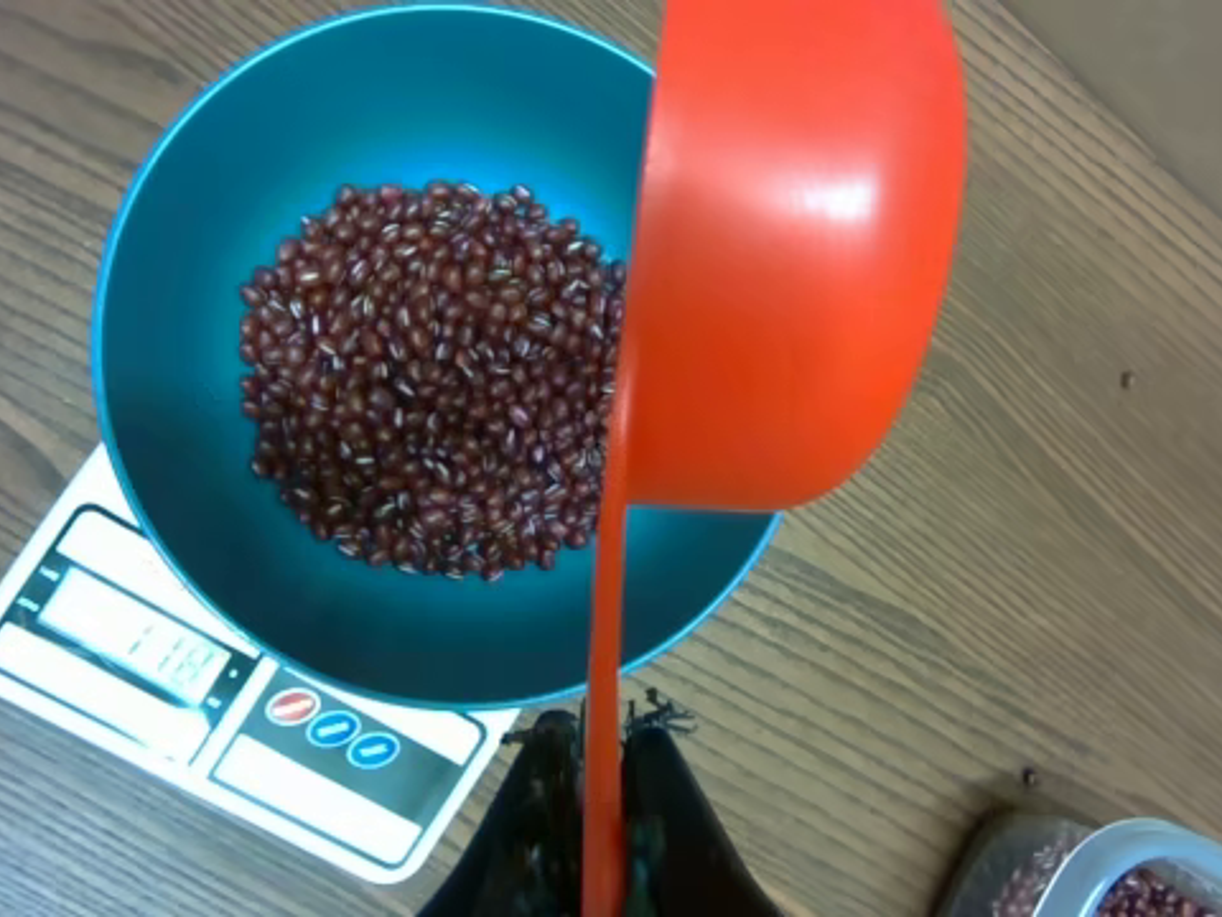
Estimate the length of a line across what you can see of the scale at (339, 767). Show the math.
True span ≈ 15.2 cm
Edge pixels: (22, 553), (447, 825)
Span in the image = √((447 − 22)² + (825 − 553)²) = 505 px
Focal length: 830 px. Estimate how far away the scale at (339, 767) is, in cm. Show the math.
Distance = focal length × true span ÷ span in the image = 830 × 15.2 ÷ 505 = 25.0 cm
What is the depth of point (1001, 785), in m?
0.35
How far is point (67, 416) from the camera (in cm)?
25.9
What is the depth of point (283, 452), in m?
0.23
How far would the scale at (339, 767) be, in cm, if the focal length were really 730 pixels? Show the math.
Distance = focal length × true span ÷ span in the image = 730 × 15.2 ÷ 505 = 22.0 cm
